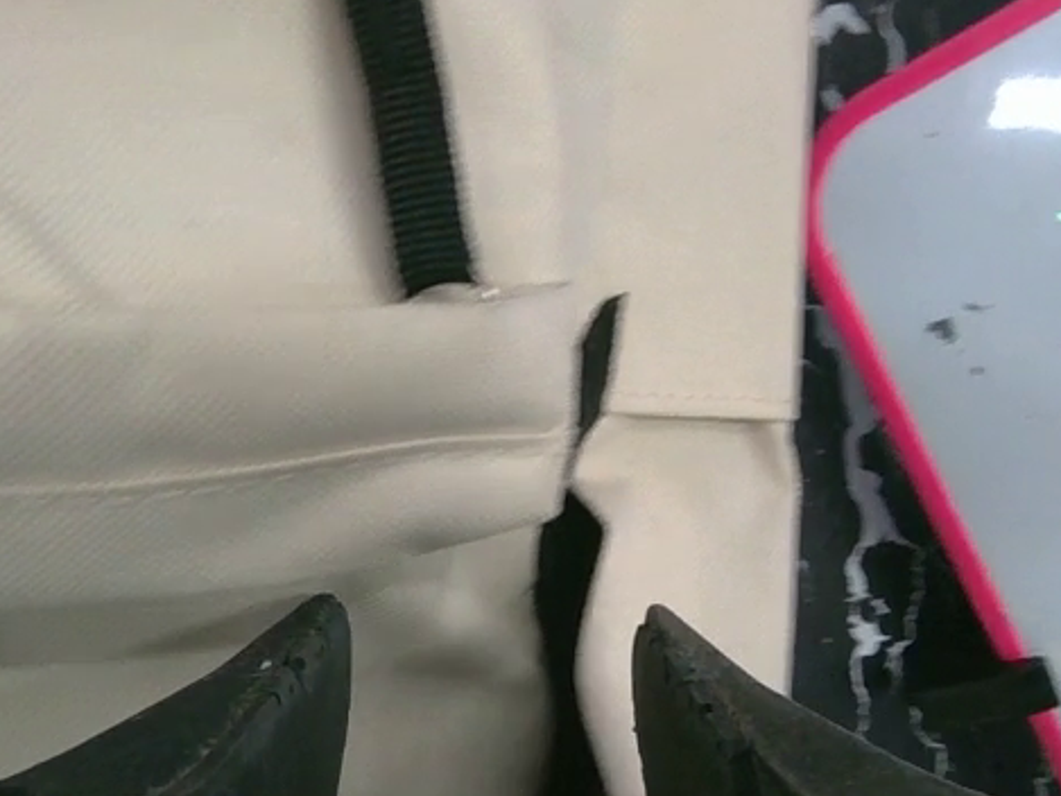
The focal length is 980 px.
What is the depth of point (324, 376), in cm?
11.2
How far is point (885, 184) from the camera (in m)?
0.20
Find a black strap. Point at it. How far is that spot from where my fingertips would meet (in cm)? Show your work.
Where the fingertips would meet: at (487, 625), depth ≈ 14.9 cm
Black strap: at (383, 3), depth ≈ 14.7 cm
Ahead = object depth − fingertip depth = 14.7 − 14.9 = -0.2 cm
Right of the fingertips ≈ -1.6 cm
Down from the fingertips ≈ -9.4 cm
Total distance = √(ahead² + right² + down²) = √((-0.2)² + (-1.6)² + (-9.4)²) = 9.5 cm
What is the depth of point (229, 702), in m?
0.10
